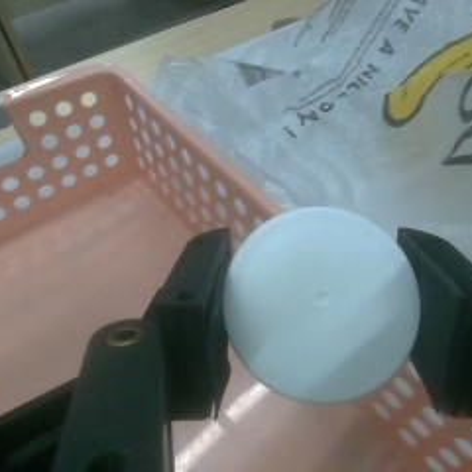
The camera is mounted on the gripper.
Operator: To slide the basket at (26, 258) to the horizontal centre of the photo, which way should it move, right or left?
Robot: right
Operator: Suppose a fan blew on the white ball from the side that faces the centre of the picture. Which way would it get pushed, left or right?
Robot: right
